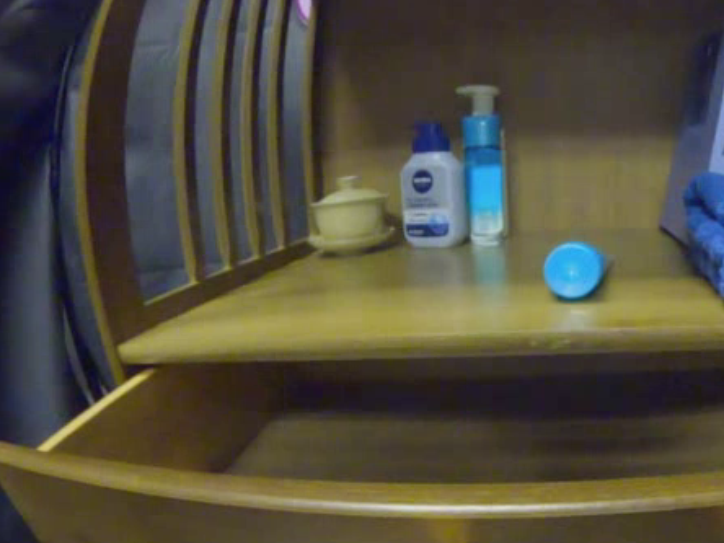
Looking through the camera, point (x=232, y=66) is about 45.1 cm away.
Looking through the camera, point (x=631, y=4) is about 48.7 cm away.
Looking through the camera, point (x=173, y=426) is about 33.0 cm away.
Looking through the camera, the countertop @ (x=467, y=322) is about 26.4 cm away.
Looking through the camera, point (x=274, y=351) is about 28.2 cm away.
